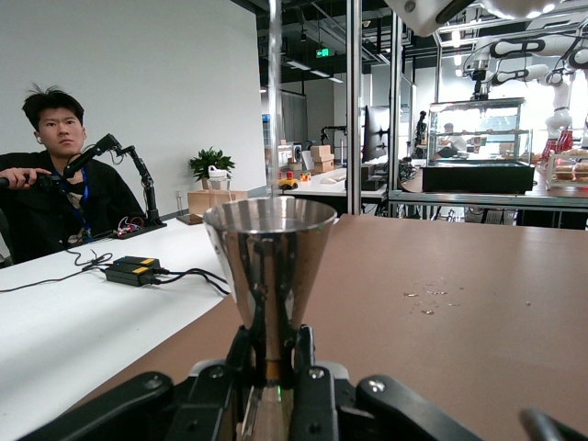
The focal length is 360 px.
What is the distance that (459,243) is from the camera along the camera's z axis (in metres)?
0.953

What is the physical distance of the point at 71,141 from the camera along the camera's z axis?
1219 millimetres

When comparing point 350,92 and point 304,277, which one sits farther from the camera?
point 350,92

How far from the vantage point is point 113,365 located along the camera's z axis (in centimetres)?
49.7

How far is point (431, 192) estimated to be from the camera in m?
1.753

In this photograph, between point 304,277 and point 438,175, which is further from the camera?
point 438,175

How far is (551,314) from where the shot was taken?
0.575 m

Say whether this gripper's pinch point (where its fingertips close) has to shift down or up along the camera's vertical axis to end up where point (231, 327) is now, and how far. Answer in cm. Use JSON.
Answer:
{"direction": "down", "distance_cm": 10.5}

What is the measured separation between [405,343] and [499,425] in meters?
0.164

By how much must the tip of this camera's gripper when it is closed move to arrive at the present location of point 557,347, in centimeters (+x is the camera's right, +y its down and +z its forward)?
(37.2, 10.9, 32.5)

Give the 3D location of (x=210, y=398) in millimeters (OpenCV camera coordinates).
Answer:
(-25, 50, 102)

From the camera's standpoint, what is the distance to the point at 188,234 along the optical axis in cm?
119.5

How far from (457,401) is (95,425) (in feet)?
1.361

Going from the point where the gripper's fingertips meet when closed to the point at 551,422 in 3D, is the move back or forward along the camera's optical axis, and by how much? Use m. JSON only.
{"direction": "forward", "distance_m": 0.191}

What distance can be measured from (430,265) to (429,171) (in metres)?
1.075

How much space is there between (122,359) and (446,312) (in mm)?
513

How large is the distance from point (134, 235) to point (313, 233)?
122.1 cm

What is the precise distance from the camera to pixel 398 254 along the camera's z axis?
0.890 metres

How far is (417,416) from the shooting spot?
9.6 centimetres

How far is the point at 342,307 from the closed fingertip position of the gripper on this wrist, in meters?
0.484

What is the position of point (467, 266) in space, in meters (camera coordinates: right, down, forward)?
(0.380, 0.095, 0.790)

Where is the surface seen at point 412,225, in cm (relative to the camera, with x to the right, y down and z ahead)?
(37.4, 0.4, 115.4)

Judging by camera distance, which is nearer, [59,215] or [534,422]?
[534,422]

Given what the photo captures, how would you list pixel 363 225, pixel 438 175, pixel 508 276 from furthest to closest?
pixel 438 175 → pixel 363 225 → pixel 508 276

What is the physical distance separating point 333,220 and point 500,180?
1.793m

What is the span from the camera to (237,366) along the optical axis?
0.416 ft

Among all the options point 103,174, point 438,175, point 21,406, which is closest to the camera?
point 21,406
